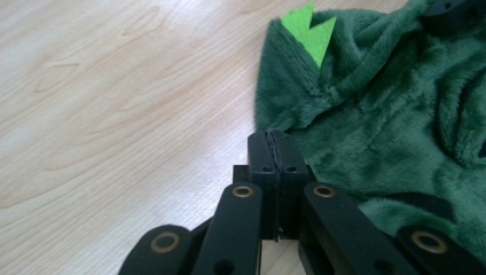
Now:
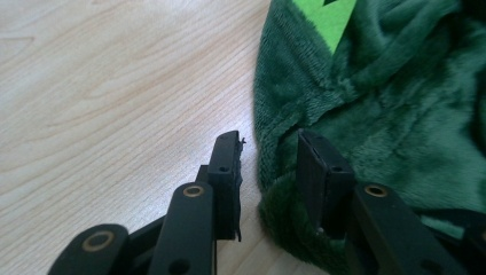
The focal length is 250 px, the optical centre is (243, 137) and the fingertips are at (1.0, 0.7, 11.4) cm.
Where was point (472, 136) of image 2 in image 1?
[433, 134]
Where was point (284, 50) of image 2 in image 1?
[280, 67]
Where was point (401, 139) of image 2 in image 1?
[374, 136]
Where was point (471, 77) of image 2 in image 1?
[432, 84]
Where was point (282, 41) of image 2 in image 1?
[278, 60]
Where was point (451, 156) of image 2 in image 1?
[413, 150]
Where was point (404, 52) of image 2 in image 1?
[376, 61]
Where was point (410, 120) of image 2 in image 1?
[382, 121]
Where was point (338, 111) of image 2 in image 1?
[324, 118]
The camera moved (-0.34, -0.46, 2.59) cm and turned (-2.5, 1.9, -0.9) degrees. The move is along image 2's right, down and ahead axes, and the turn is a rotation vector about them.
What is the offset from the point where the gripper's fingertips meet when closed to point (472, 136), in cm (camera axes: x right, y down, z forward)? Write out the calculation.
Match in image 1: (433, 134)
Lens distortion: small
Corrected for the turn = (433, 134) rotated by (2.5, -1.9, 0.9) degrees = (421, 126)
Disparity in x = 421 - 472 = -51 px
Pixels from centre = 421 - 243 = 178 px
Depth = (focal length · move right - pixels from centre · move ahead) / disparity = (250 · (-0.34) - 178 · 2.59) / (-51) = (-85 - 461.02) / (-51) = -546.02 / (-51) = 10.7 cm
Right of the camera = (x - centre x) · depth / focal length = (472 - 243) · 10.7 / 250 = 9.8 cm
Down from the camera = (y - centre y) · depth / focal length = (136 - 137) · 10.7 / 250 = 0.0 cm
From the fingertips = (right, down, depth) - fingertips = (9.8, 0.0, 10.7) - (1.0, 0.7, 11.4) = (8.8, -0.7, -0.7) cm
Would the fingertips close on that exact spot? no
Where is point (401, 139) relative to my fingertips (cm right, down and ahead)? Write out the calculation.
Match in image 1: (374, 136)
Lens distortion: small
Corrected for the turn = (374, 136) rotated by (2.5, -1.9, 0.9) degrees = (364, 127)
Disparity in x = 364 - 401 = -37 px
Pixels from centre = 364 - 243 = 121 px
Depth = (focal length · move right - pixels from centre · move ahead) / disparity = (250 · (-0.34) - 121 · 2.59) / (-37) = (-85 - 313.39) / (-37) = -398.39 / (-37) = 10.8 cm
Right of the camera = (x - centre x) · depth / focal length = (401 - 243) · 10.8 / 250 = 6.8 cm
Down from the camera = (y - centre y) · depth / focal length = (139 - 137) · 10.8 / 250 = 0.1 cm
From the fingertips = (right, down, depth) - fingertips = (6.8, 0.1, 10.8) - (1.0, 0.7, 11.4) = (5.8, -0.6, -0.6) cm
Would the fingertips close on that exact spot? no
